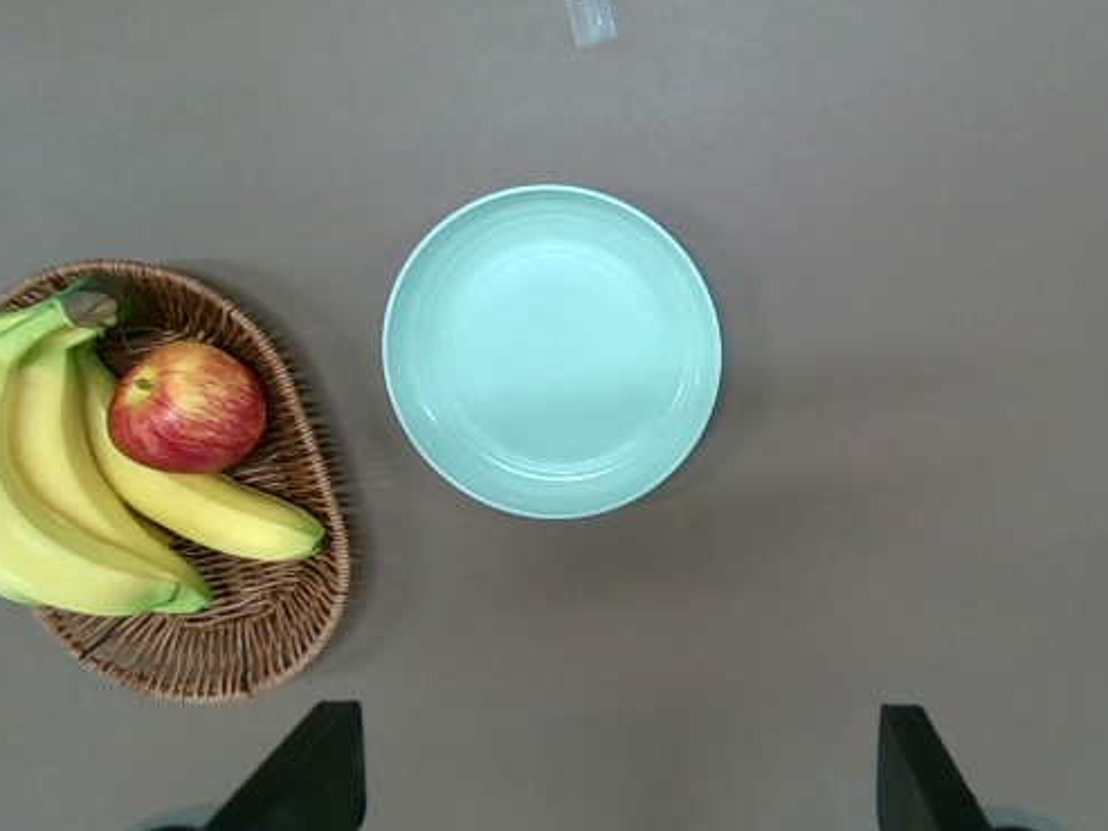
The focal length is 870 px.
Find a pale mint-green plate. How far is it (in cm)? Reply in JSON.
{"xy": [549, 326], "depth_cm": 52.6}
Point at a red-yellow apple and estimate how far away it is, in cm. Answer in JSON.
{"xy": [189, 407], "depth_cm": 46.2}
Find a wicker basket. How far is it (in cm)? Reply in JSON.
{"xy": [270, 621], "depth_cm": 55.0}
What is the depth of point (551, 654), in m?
0.576
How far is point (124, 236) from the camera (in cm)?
51.6
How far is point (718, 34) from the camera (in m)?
0.495
